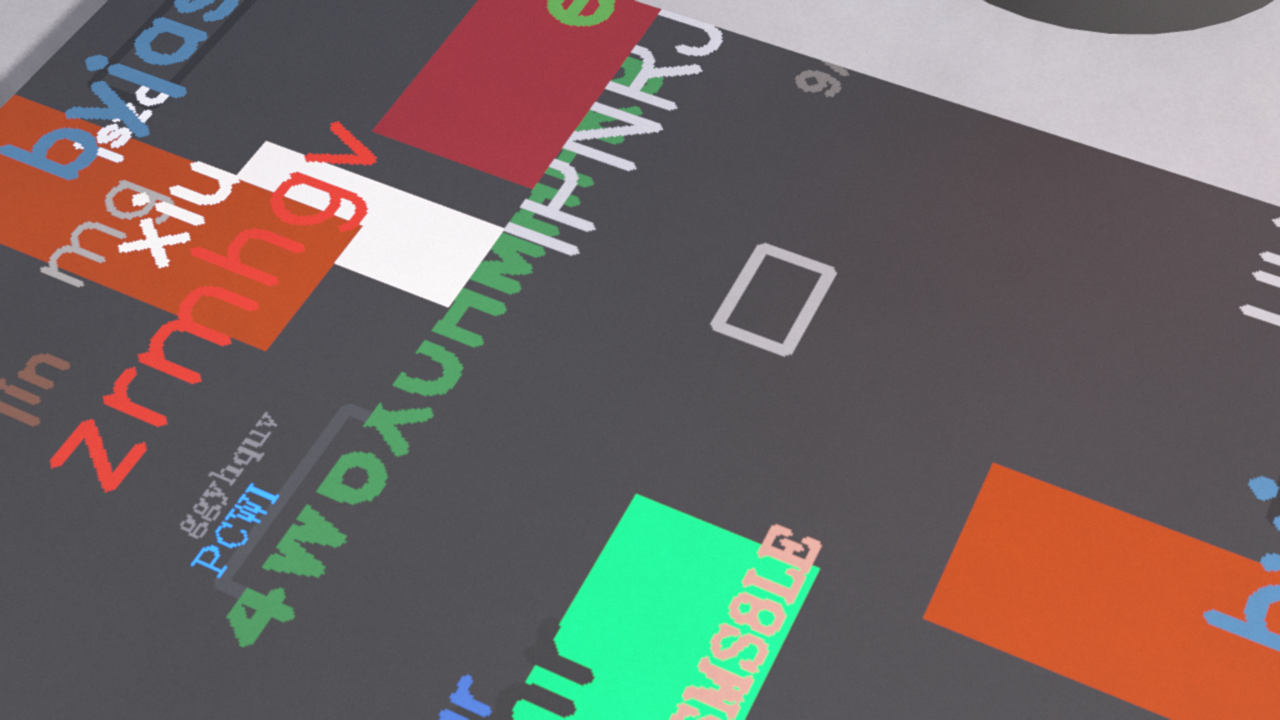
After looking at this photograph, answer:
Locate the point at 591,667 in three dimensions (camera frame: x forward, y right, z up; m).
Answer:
(0.207, -0.006, -0.035)

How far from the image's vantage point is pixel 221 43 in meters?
0.272

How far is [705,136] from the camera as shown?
25.8cm

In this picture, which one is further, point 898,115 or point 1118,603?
point 898,115

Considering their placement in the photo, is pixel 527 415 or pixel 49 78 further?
pixel 49 78

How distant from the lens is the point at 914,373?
0.232m

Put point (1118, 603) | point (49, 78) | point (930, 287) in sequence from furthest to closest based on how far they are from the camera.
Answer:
point (49, 78) > point (930, 287) > point (1118, 603)

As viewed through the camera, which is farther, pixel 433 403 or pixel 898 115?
pixel 898 115

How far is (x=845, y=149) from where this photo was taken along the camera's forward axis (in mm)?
256

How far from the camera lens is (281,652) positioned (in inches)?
8.21

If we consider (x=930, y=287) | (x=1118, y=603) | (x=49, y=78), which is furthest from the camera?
(x=49, y=78)

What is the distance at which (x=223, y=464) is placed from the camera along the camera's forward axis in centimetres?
22.5

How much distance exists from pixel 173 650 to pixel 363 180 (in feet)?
0.249

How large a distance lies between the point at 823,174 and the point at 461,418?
6.4cm

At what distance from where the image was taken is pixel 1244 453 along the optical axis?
22.4cm

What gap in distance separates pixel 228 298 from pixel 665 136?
2.59 inches

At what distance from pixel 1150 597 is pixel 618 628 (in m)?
0.062

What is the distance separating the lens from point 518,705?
204mm

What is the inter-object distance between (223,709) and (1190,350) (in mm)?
129

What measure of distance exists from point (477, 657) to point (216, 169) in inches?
3.48

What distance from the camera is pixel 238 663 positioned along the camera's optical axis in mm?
208

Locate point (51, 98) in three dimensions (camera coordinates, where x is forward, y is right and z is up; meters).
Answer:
(0.265, -0.087, 0.038)

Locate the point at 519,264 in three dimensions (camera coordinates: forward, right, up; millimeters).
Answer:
(244, -16, 13)
